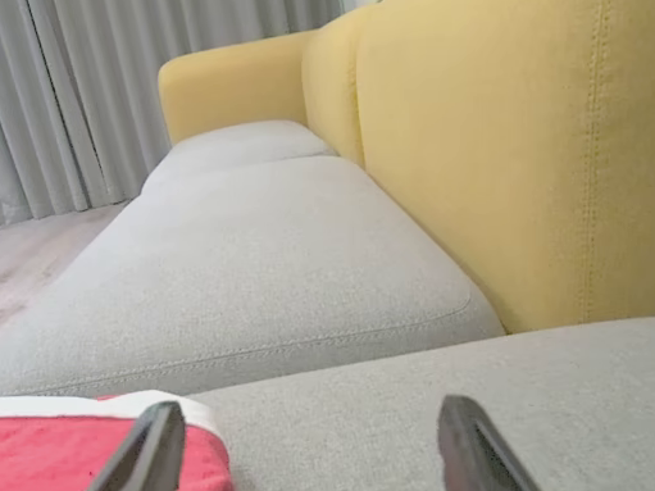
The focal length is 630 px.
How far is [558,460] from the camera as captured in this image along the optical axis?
0.29m

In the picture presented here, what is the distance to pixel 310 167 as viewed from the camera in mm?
1411

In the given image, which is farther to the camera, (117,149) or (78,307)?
(117,149)

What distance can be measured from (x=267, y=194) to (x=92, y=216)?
256.2 centimetres

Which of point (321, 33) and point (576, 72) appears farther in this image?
point (321, 33)

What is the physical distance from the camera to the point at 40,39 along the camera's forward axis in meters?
3.47

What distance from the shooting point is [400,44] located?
1113 mm

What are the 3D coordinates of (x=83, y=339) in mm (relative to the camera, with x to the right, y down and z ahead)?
(-248, 94, 627)

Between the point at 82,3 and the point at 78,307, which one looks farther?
the point at 82,3

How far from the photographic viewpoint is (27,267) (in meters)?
2.55

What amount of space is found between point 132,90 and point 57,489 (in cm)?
360.2

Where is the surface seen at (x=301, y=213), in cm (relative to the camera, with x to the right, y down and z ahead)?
(-3.9, -4.5, 96.0)

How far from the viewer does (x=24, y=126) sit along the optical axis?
3.55 metres

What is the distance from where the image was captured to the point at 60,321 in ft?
2.20

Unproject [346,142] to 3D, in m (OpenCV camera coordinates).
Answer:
(0.048, -0.264, 1.757)

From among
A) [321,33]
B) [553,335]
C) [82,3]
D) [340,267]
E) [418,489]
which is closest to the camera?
[418,489]

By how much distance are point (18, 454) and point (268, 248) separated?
0.54 m

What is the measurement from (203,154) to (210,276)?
1439 mm

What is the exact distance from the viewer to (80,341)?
0.62 m

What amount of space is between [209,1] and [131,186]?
1055mm

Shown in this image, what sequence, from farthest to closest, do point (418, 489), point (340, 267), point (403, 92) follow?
point (403, 92) > point (340, 267) > point (418, 489)

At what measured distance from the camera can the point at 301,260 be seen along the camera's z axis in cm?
72.5

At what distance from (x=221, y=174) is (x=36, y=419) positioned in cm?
119.7
